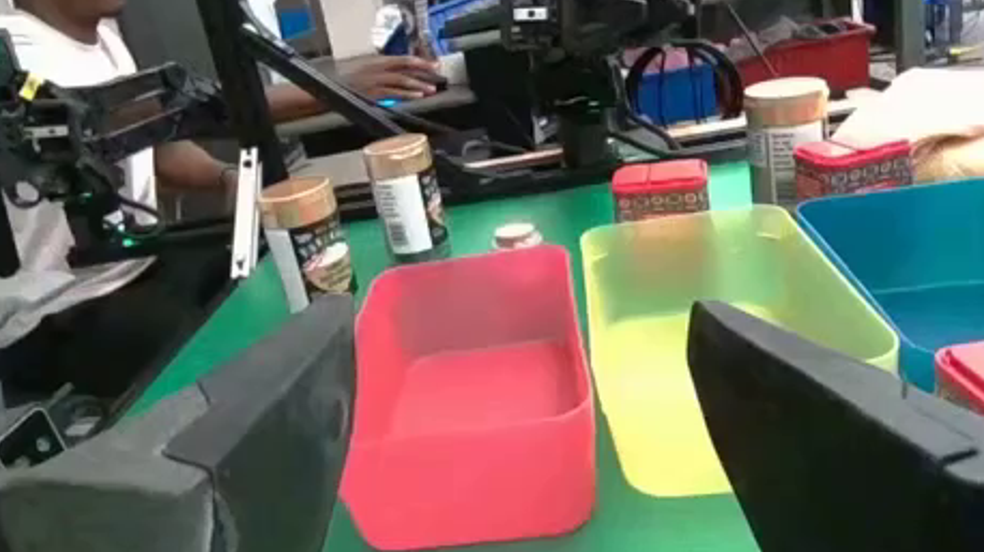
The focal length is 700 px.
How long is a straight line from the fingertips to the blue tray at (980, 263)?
approximately 43 centimeters
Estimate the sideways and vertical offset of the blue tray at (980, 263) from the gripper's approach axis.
right 30 centimeters and down 12 centimeters
